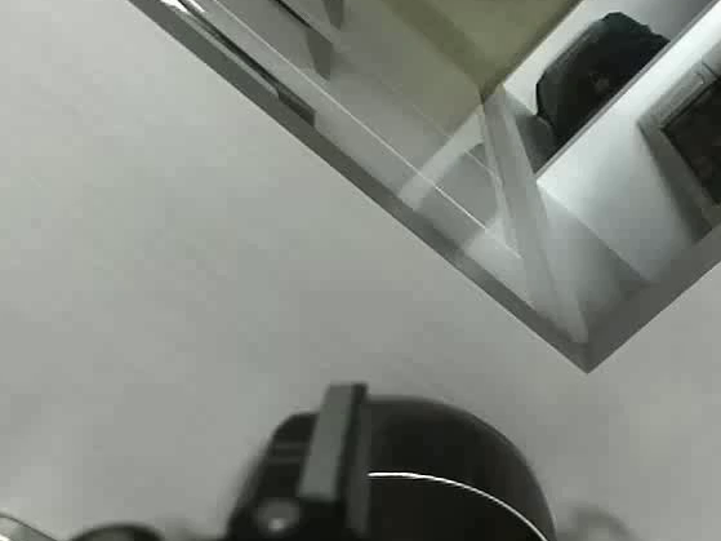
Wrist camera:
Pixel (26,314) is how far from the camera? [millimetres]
Maybe 687 millimetres.
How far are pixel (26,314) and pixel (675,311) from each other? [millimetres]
Straight line: 456 millimetres.
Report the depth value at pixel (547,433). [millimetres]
703 millimetres from the camera.
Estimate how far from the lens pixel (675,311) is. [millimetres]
It's about 651 millimetres away.
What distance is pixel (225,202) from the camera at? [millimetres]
637 millimetres.
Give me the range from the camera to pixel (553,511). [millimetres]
Roughly 734 millimetres from the viewpoint.
